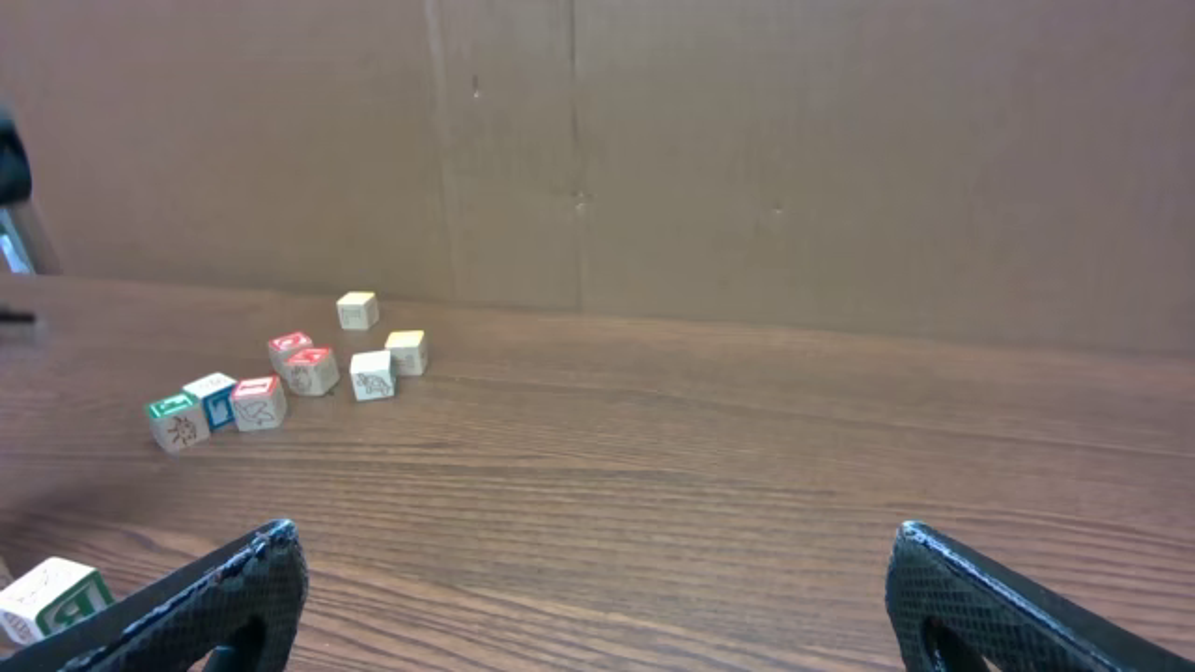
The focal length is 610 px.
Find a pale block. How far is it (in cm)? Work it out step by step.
Location: (258, 398)
Edges: (255, 380), (263, 428)
Size in pixels = sqrt((263 - 255)^2 + (428 - 380)^2) = 49 px
Real size: about 3.7 cm
Depth = focal length * real size / size in pixels = 610 * 3.7 / 49 = 46.1 cm
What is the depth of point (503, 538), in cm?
35.4
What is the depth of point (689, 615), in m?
0.302
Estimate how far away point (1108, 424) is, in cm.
44.2
